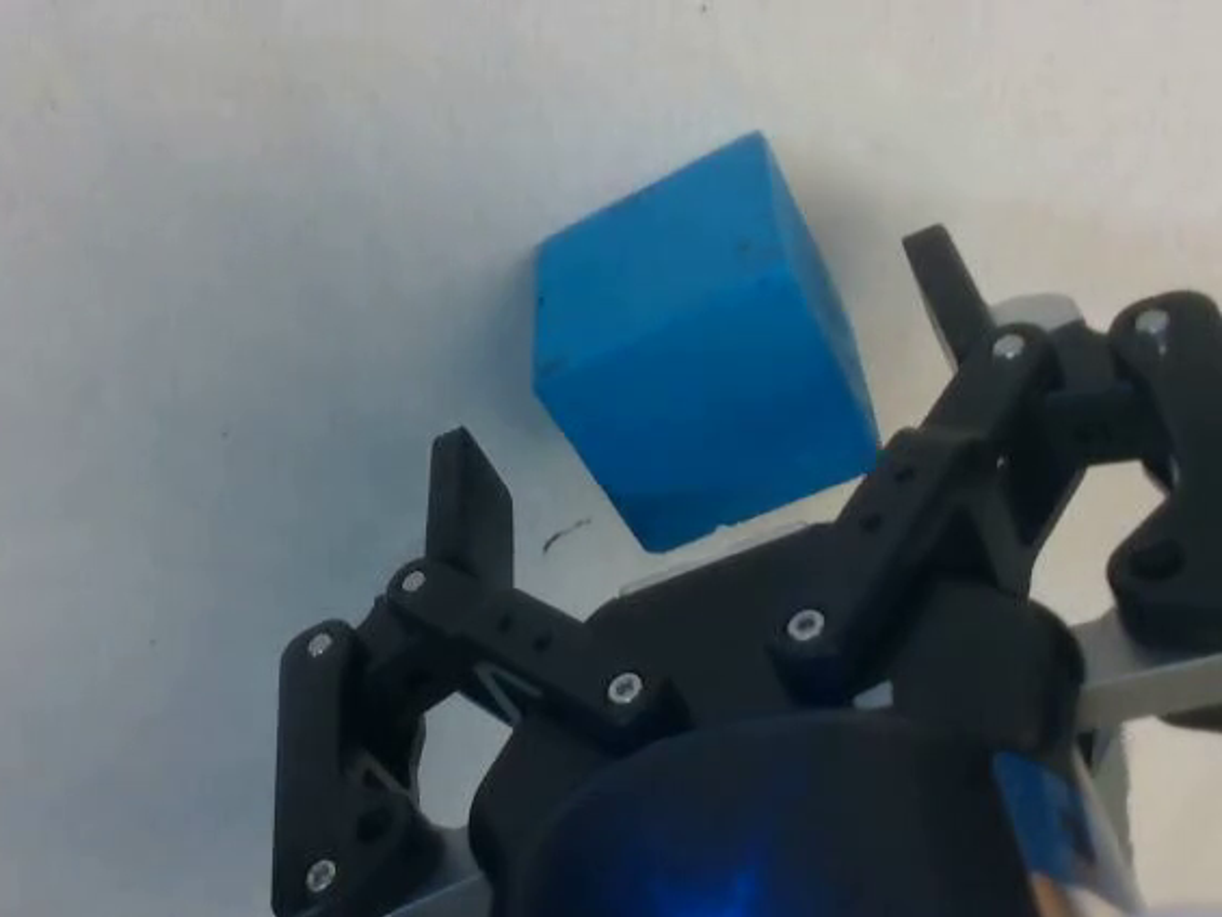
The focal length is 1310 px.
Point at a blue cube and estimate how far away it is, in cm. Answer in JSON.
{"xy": [695, 347], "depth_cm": 22.7}
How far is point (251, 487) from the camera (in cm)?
32.2
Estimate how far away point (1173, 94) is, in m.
0.248
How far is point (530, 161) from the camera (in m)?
0.262
